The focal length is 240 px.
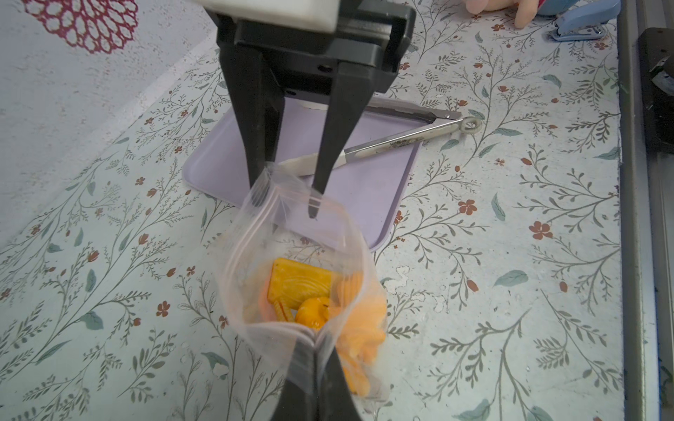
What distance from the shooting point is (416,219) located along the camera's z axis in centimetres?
24.8

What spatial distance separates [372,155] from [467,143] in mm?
113

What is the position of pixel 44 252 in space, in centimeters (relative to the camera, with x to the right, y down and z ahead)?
(-39.5, 5.9, 33.5)

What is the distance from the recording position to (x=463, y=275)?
0.214 m

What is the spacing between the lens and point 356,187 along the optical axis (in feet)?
0.913

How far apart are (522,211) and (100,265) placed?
1.614ft

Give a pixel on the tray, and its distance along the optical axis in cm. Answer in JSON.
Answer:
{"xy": [226, 160], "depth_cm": 34.5}

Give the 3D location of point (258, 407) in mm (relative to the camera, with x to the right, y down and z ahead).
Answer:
(-52, 157, 198)

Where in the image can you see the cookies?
(298, 283)

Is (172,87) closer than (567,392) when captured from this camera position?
No

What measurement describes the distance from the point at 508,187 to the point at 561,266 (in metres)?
0.081

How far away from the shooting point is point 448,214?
24.4 centimetres

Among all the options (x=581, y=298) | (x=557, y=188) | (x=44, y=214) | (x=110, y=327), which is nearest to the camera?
(x=581, y=298)

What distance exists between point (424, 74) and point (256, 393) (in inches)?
16.66

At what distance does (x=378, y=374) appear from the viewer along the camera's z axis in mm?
192

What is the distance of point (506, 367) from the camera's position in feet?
0.586

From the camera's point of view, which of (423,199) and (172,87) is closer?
(423,199)

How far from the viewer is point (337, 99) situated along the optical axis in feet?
0.381

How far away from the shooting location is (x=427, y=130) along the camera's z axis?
0.875ft
